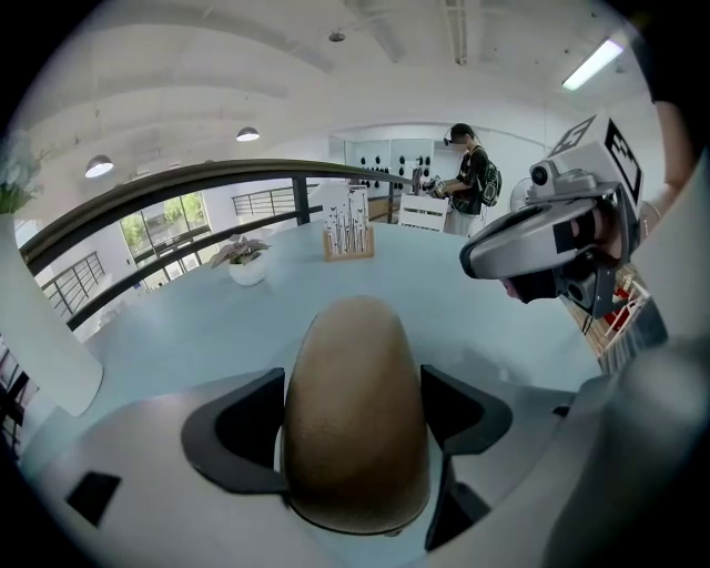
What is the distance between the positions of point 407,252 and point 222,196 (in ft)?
24.809

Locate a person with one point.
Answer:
[473,176]

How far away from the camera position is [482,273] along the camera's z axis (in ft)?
0.338

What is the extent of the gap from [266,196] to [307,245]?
19.424ft

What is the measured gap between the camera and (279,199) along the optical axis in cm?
466.6

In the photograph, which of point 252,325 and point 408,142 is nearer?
point 252,325

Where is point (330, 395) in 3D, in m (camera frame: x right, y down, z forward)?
(-0.012, 0.050, 0.068)

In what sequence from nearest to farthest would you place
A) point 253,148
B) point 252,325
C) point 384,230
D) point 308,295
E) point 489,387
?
1. point 489,387
2. point 252,325
3. point 308,295
4. point 384,230
5. point 253,148

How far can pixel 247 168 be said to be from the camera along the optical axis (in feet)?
1.442

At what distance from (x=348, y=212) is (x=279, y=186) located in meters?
5.446

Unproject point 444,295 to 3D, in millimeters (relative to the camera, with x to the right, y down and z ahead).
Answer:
(135, 16, 237)

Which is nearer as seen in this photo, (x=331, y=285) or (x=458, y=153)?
(x=331, y=285)

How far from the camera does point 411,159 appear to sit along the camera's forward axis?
147.25 inches

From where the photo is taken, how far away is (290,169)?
0.585 metres

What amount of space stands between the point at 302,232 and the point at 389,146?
5020 mm

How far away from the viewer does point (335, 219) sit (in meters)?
0.321

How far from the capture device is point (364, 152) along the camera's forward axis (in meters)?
4.184

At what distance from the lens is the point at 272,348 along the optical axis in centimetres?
15.7
